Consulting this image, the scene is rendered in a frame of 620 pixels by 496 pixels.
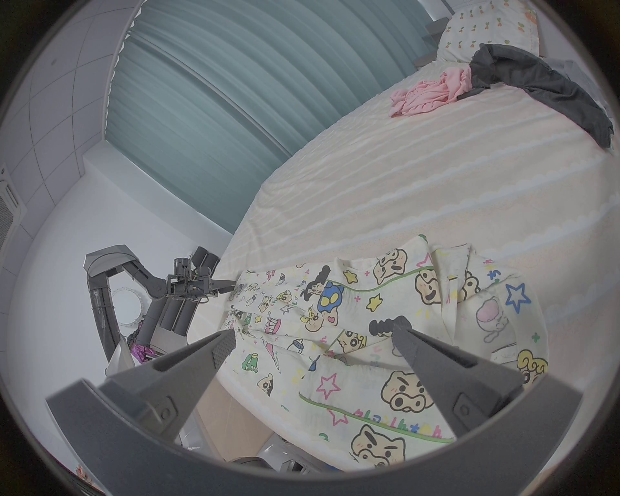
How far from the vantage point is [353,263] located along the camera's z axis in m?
0.245

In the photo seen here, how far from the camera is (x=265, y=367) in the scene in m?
0.240

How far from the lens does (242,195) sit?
1.911 metres

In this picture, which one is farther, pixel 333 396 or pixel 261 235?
pixel 261 235

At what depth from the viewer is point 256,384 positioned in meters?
0.243

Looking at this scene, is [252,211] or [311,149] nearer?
[311,149]

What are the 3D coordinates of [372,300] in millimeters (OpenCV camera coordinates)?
(70, 58, 175)

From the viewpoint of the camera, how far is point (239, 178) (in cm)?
172.5

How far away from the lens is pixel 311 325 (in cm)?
23.7

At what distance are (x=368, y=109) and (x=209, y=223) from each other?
2.463 meters

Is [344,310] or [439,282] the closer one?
[439,282]

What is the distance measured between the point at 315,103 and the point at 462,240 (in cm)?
147.5

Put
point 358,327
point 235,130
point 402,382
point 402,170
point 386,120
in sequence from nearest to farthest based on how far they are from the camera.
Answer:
1. point 402,382
2. point 358,327
3. point 402,170
4. point 386,120
5. point 235,130

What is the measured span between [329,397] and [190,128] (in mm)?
2173

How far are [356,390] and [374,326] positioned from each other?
0.210 feet

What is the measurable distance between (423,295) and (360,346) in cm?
9.4

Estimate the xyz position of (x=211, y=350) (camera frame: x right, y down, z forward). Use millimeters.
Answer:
(-47, 49, 66)

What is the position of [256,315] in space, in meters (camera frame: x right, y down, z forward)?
(-0.119, 0.149, 0.349)

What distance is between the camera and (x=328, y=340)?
8.14 inches

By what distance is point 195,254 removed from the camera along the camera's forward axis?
203.9cm

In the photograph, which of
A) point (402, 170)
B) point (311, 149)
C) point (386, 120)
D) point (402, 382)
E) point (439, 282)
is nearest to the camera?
point (402, 382)

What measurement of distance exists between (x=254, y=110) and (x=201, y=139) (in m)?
0.699

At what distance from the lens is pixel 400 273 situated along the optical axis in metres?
0.160
